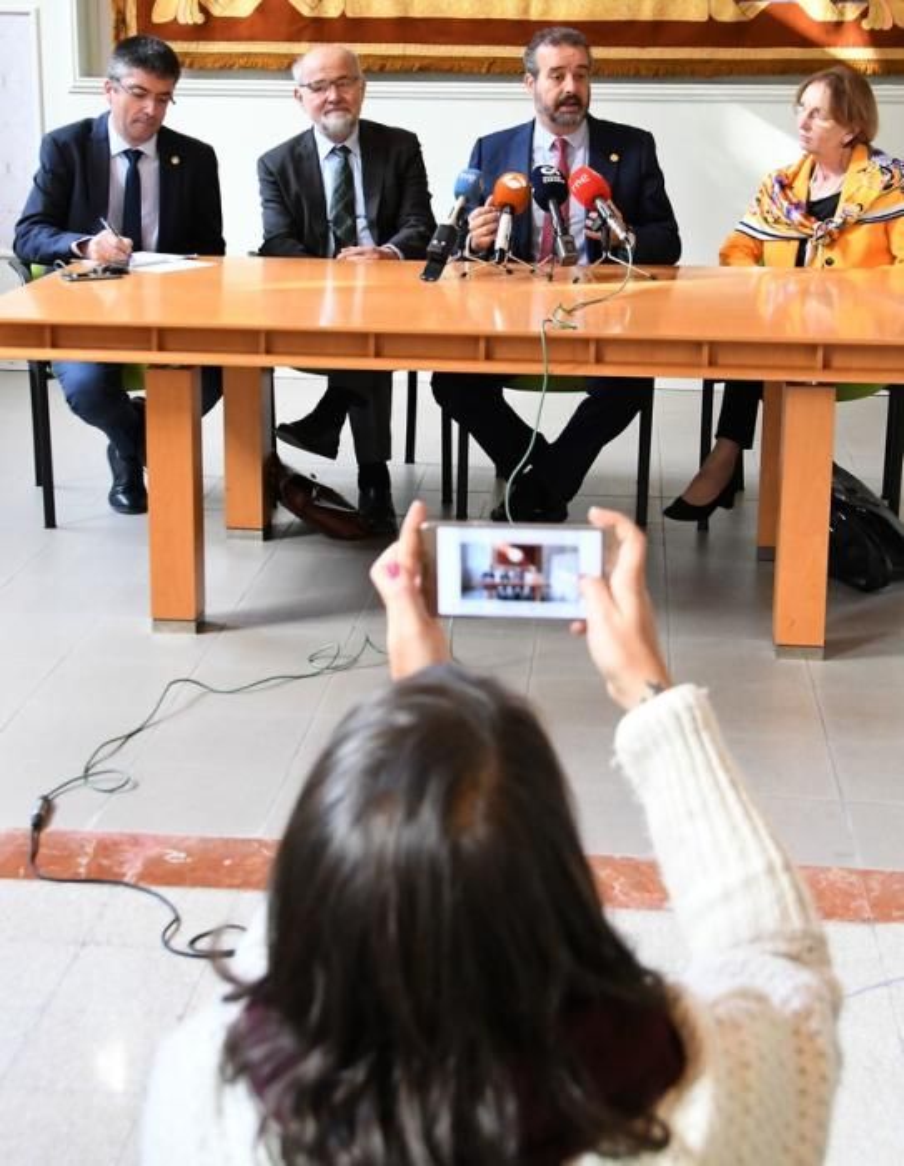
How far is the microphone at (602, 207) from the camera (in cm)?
396.3
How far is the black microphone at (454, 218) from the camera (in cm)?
395.3
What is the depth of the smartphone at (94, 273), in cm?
393.0
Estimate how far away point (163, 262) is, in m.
4.19
